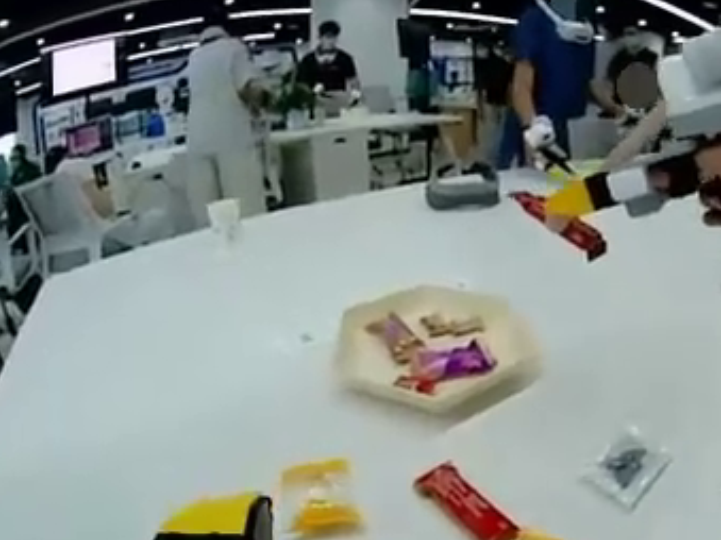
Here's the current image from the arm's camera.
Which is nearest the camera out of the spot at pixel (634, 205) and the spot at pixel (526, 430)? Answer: spot at pixel (634, 205)
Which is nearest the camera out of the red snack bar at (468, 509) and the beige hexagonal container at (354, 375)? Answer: red snack bar
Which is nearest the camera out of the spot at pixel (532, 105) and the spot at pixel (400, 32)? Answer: spot at pixel (532, 105)
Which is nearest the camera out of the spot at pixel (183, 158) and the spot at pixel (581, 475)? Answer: spot at pixel (581, 475)
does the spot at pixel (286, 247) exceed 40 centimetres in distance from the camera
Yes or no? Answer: Yes
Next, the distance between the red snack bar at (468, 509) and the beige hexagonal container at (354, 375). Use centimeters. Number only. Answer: 18.6
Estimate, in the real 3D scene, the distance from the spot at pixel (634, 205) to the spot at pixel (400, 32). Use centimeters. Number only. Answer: 386.3
